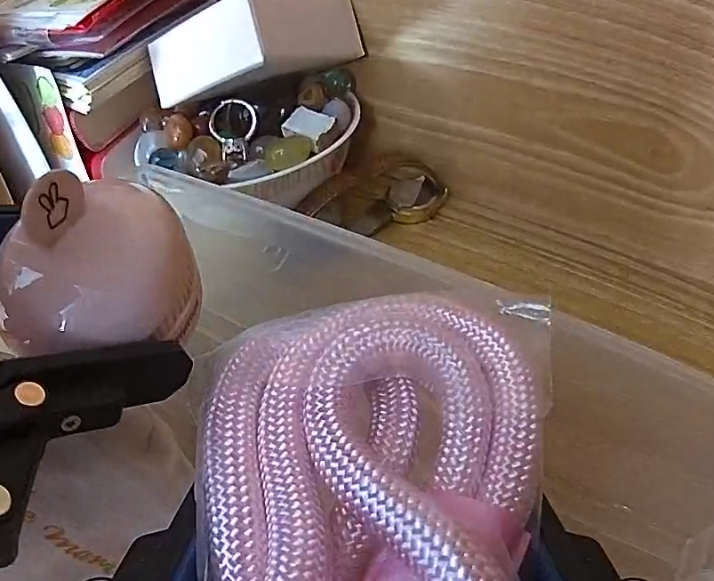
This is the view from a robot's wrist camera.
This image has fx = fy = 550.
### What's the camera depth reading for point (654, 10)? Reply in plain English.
Close to 17.4 centimetres.

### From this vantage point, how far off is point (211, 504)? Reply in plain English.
Maybe 9.2 centimetres.

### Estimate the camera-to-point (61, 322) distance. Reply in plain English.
It's about 12.5 centimetres away.

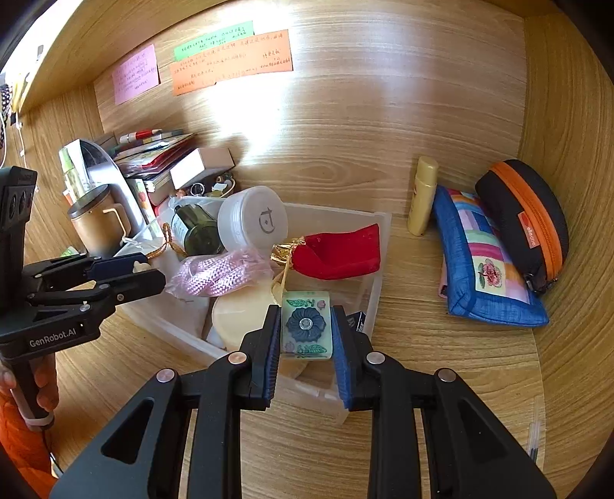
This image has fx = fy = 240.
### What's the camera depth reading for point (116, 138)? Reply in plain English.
Close to 36.0 centimetres.

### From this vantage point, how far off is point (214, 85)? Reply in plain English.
Maybe 27.1 centimetres.

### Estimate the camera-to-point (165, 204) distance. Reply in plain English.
It's about 32.4 centimetres away.

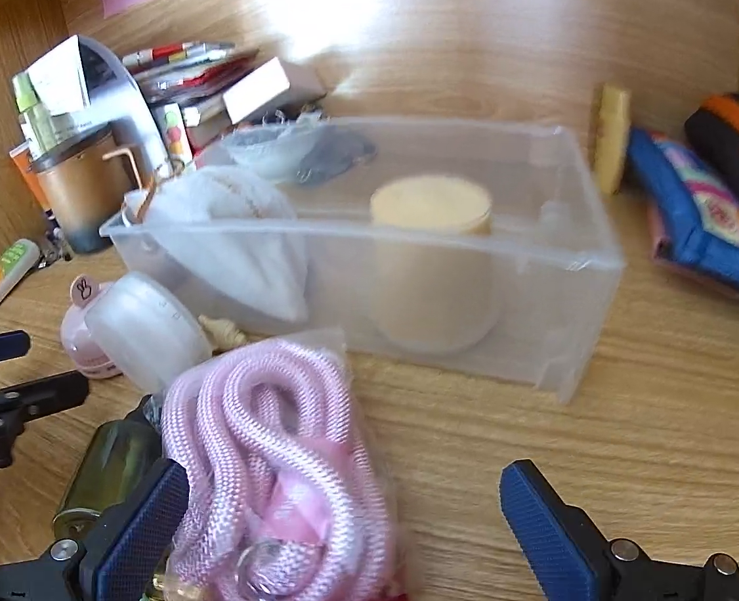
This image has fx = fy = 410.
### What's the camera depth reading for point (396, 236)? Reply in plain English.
Close to 14.9 centimetres.

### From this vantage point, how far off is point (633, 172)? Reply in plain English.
Maybe 30.5 centimetres.

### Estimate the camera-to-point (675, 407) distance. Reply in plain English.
It's about 15.6 centimetres away.

